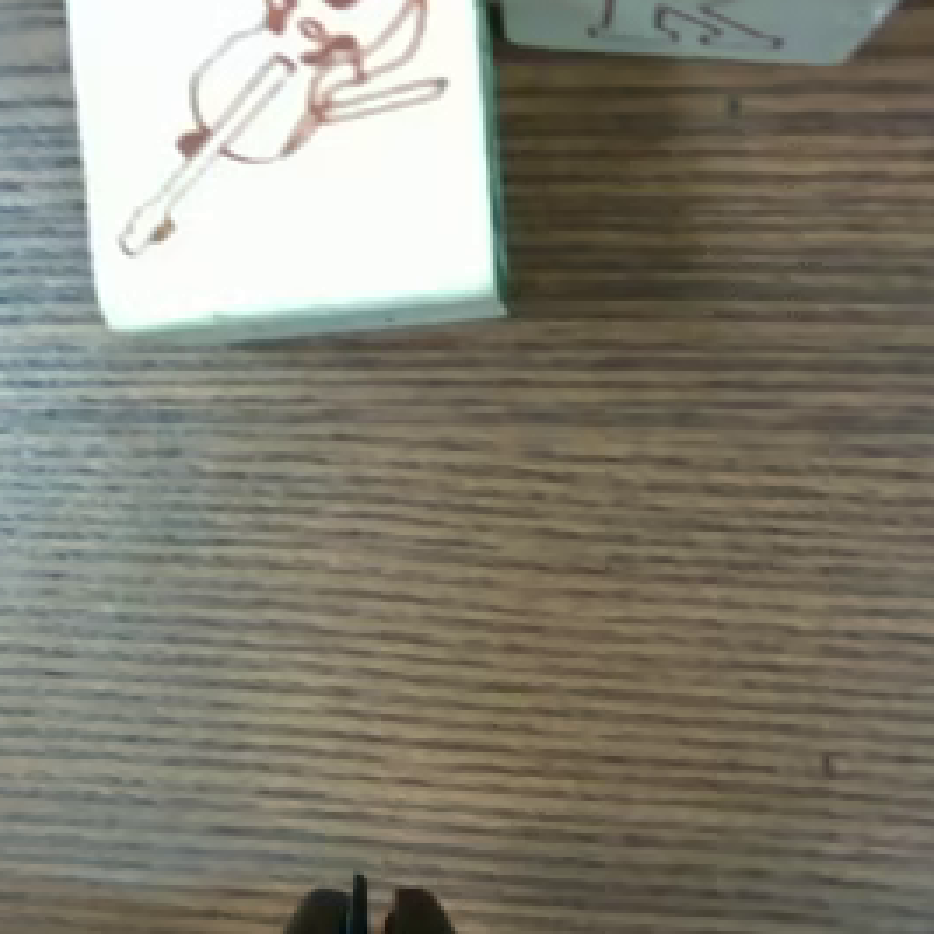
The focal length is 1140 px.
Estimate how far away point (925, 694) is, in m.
0.109
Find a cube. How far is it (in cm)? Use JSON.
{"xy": [278, 22], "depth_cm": 8.1}
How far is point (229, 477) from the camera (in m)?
0.118
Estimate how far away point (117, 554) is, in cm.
12.1
